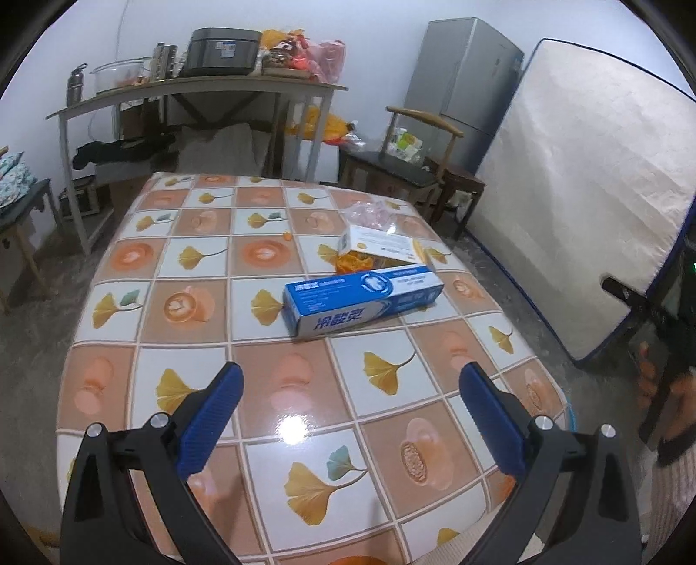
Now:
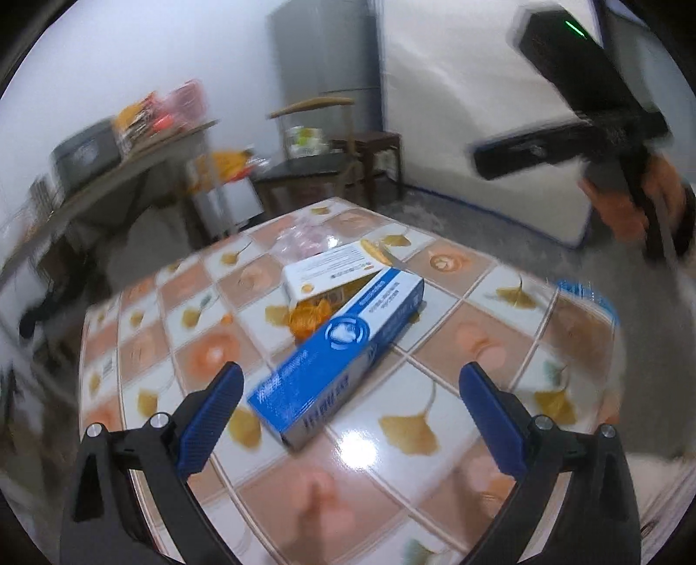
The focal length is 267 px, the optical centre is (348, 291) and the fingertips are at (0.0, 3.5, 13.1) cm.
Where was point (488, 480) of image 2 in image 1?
[418, 437]
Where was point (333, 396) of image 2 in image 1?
[346, 318]
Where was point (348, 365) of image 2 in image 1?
[367, 302]
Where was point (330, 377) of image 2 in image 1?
[352, 302]
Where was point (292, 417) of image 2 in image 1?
[314, 310]
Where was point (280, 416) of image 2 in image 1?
[306, 304]
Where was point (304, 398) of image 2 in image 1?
[328, 304]
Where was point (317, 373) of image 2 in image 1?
[345, 296]
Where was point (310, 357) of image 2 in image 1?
[344, 284]
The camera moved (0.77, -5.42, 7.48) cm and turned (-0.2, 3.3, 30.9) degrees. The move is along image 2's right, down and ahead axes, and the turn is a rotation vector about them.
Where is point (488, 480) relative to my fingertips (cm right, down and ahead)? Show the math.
In image 1: (418, 437)
Lens distortion: too large to triangulate
Depth by eye ≈ 13.6 cm
Right of the camera ≈ 10.1 cm
Down from the camera ≈ 13.6 cm
From the fingertips = (right, down, depth) − fingertips = (10.1, 13.6, 13.6) − (0.0, 3.5, 13.1) = (10.1, 10.1, 0.5) cm
Is that point where the fingertips would close? no
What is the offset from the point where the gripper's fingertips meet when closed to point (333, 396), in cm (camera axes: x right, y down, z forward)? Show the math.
In image 1: (346, 318)
Lens distortion: too large to triangulate
Depth by eye ≈ 19.6 cm
Right of the camera ≈ -1.1 cm
Down from the camera ≈ 8.1 cm
From the fingertips = (right, down, depth) − fingertips = (-1.1, 8.1, 19.6) − (0.0, 3.5, 13.1) = (-1.1, 4.6, 6.5) cm
Is that point where the fingertips would close? no
